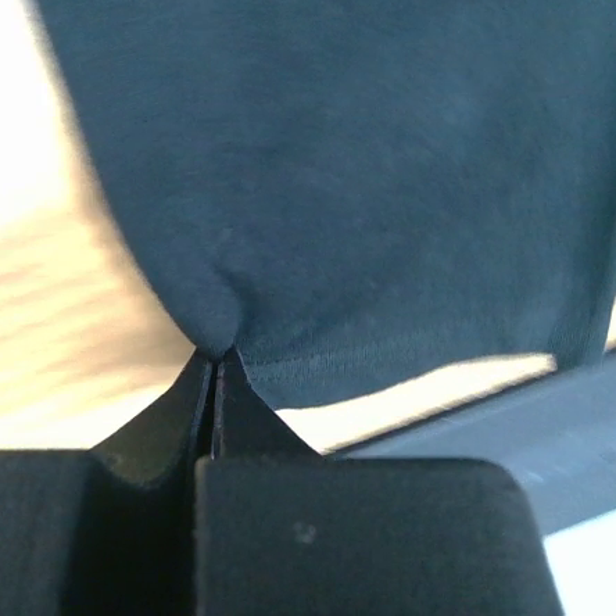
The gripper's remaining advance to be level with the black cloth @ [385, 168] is 2.6cm.
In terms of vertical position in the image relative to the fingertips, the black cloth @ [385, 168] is further up.
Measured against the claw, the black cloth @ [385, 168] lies right.
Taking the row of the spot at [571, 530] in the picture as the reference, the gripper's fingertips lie above it.
